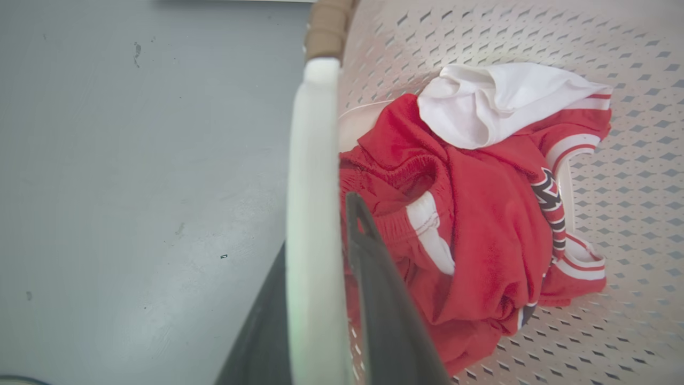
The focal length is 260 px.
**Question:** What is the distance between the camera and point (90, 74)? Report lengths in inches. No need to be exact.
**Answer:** 15 inches

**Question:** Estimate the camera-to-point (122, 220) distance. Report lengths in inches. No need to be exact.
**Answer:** 14 inches

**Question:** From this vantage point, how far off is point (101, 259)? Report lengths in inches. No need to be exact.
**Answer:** 14 inches

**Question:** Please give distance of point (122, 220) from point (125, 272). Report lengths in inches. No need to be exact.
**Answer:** 3 inches

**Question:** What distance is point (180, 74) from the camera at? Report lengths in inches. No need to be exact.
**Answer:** 15 inches

